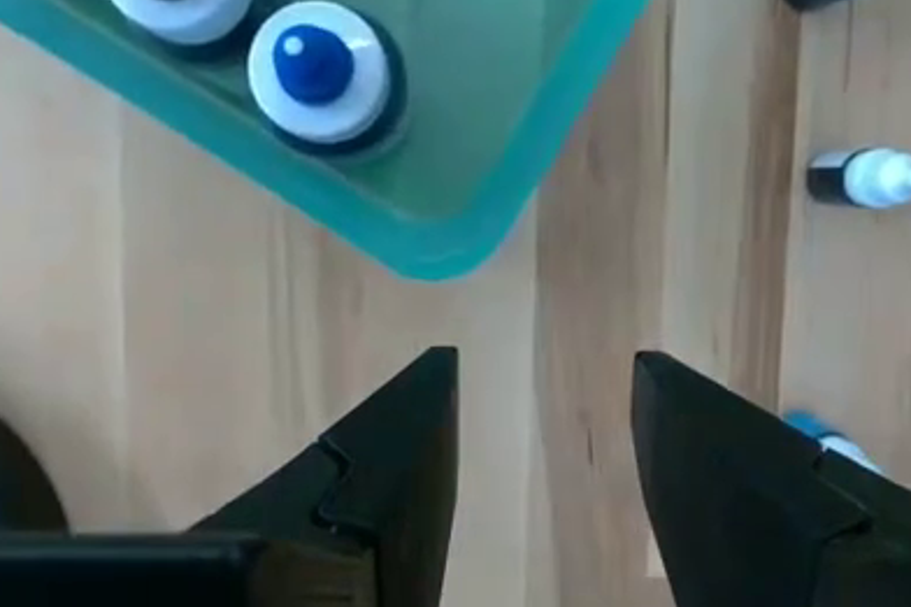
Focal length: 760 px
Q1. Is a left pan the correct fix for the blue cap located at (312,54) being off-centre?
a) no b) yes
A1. b

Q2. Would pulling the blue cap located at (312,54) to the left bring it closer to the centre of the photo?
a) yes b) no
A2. b

